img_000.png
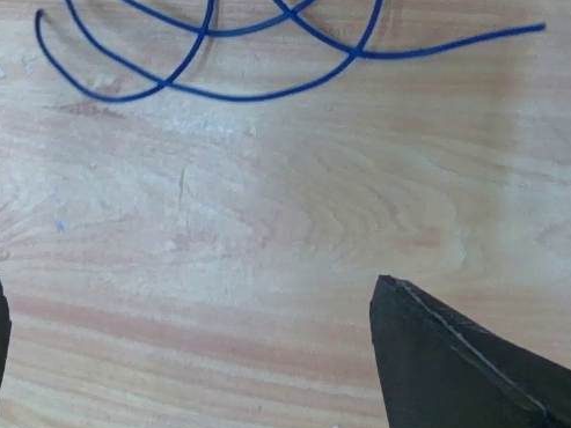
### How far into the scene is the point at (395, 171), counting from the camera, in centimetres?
22.3

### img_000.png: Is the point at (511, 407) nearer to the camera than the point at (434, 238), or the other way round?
point at (511, 407)

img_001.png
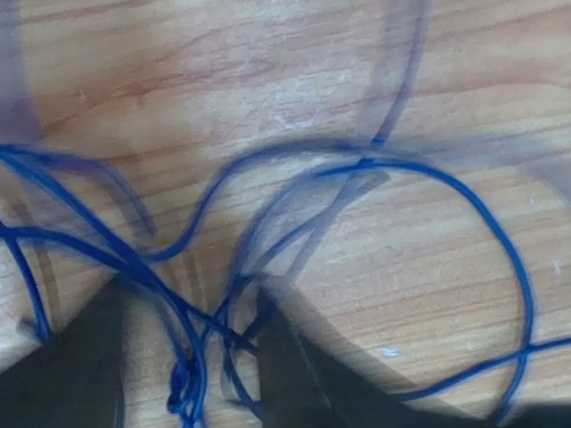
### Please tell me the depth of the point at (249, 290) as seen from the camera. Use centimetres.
15.6

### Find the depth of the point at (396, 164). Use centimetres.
15.4

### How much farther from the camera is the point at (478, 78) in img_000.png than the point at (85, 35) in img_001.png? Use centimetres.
8.3

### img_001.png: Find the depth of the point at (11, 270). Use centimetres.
14.1

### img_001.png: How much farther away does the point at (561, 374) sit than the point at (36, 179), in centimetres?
4.8

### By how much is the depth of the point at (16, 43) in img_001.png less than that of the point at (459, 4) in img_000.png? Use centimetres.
8.2

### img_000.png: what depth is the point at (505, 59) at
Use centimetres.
21.0

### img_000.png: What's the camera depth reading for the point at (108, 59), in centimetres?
23.1

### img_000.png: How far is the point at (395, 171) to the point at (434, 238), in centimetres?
2.3

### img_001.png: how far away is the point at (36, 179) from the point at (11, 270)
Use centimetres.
1.9

